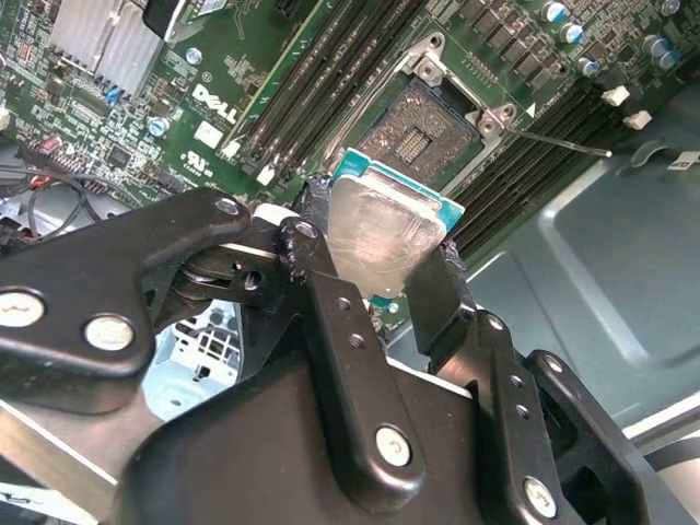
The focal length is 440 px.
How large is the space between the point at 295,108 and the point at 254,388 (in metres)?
0.197

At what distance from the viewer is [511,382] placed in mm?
92

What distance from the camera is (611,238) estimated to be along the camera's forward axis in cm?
22.3

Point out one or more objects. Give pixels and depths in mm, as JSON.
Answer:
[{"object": "thin locking lever", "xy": [562, 143], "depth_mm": 244}, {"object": "cpu", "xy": [385, 223], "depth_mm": 144}]

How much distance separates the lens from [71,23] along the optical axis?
206mm

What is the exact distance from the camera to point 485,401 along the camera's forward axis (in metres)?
0.086

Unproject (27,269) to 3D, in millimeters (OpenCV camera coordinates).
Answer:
(-46, 1, 62)

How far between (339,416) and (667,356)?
0.165m

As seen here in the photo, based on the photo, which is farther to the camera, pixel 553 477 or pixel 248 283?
pixel 248 283

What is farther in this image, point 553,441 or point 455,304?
point 455,304

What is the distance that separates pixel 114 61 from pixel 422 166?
0.172m

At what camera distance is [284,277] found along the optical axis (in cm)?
10.0

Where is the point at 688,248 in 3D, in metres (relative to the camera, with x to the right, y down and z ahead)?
(0.149, -0.005, 0.187)

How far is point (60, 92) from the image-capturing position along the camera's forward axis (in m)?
0.234

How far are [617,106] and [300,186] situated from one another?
17.7 cm

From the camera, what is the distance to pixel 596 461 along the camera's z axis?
3.64 inches

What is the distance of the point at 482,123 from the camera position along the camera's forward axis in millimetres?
234

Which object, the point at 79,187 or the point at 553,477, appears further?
the point at 79,187
